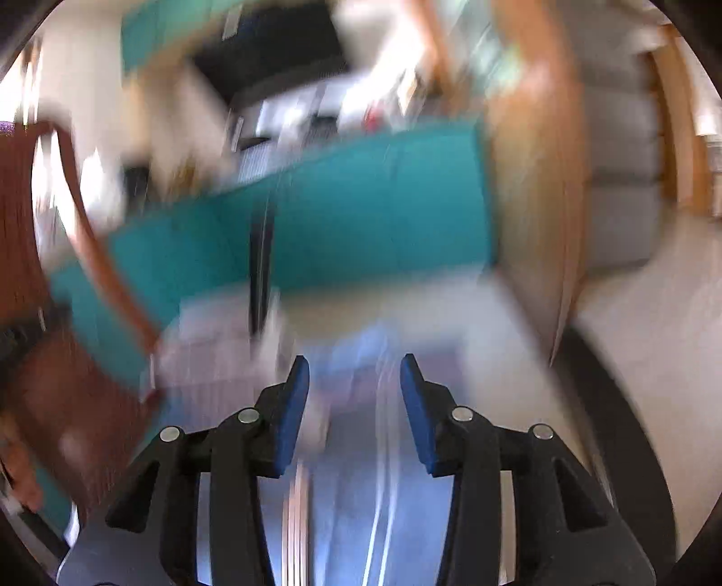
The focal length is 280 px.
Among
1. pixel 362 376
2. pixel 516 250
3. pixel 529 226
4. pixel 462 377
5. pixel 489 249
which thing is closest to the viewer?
pixel 462 377

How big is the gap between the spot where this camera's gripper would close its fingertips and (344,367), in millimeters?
224

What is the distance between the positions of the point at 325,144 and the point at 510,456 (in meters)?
1.208

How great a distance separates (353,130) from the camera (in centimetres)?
101.5

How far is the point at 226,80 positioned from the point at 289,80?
380 millimetres

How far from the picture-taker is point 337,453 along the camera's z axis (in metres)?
0.249

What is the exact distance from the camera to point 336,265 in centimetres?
133.2

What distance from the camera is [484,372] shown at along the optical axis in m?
0.808

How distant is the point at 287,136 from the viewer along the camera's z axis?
1.301 m

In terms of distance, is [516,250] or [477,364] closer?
[477,364]

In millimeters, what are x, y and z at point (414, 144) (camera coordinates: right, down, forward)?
(243, -616, 1020)

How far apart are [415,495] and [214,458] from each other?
20.4 centimetres

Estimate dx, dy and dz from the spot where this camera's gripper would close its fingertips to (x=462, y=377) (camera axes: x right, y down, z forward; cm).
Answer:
(11.2, 5.2, 14.1)

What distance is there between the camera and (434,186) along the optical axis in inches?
43.39

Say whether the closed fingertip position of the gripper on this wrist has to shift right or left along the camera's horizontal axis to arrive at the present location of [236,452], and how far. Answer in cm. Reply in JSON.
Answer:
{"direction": "left", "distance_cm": 3.3}

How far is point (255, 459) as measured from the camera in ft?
0.204

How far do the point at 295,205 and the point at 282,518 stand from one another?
1187 mm

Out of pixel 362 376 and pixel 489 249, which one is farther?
pixel 489 249

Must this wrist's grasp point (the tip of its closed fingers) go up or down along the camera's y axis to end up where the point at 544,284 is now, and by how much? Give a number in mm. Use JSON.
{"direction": "up", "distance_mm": 66}

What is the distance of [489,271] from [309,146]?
104.1cm

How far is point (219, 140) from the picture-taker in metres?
1.377

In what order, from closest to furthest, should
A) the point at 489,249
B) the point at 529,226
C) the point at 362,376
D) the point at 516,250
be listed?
the point at 362,376, the point at 529,226, the point at 516,250, the point at 489,249

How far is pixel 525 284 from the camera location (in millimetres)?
975

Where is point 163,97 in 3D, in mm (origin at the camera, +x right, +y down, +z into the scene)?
(-1247, -1271, 1130)

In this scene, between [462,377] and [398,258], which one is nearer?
[462,377]

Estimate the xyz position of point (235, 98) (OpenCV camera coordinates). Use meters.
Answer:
(-0.699, -1.128, 1.210)

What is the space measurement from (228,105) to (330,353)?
1.630 meters
